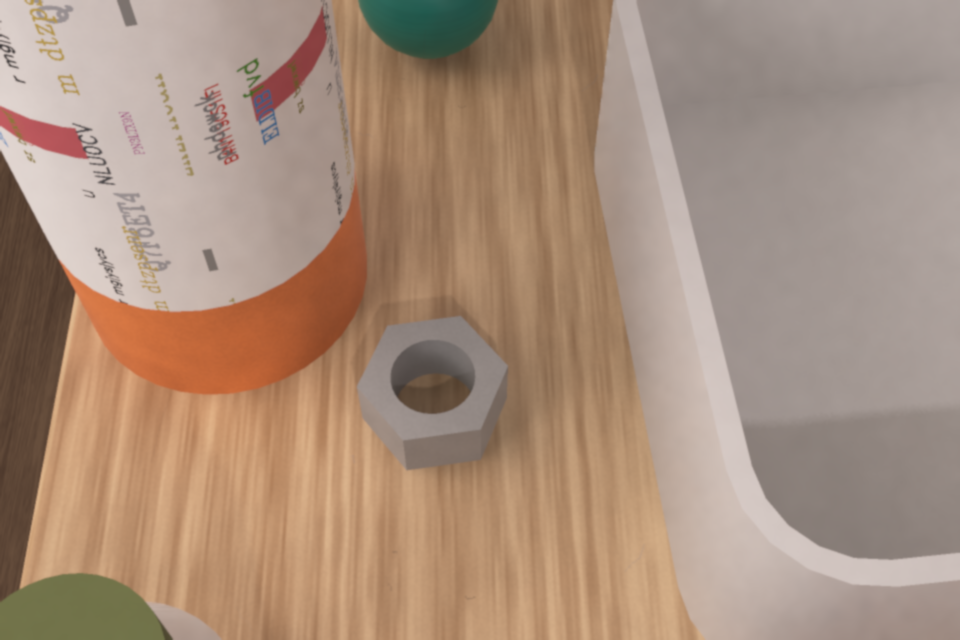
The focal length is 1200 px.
What's the camera's distance to point (338, 627)?
A) 7.9 cm
B) 27.5 cm
C) 18.1 cm
D) 11.9 cm
B
Roughly how far is the nut seen at (425, 357) from point (216, 298) in the actual scene?
A) 5.8 cm
B) 8.7 cm
A
Is it more than 20 cm from the camera to the nut seen at (425, 357)?
A) No
B) Yes
B
Find the depth of point (311, 319).
A) 45.5 cm
B) 29.7 cm
B
camera to point (301, 397) distance pls
A) 20.8 cm
B) 30.6 cm
C) 14.1 cm
B
Please estimate how far point (311, 319) lies from point (338, 627).
A) 7.5 cm
B) 5.0 cm
A
Point (216, 298) closer than 40 cm to the lens?
A) No
B) Yes
B
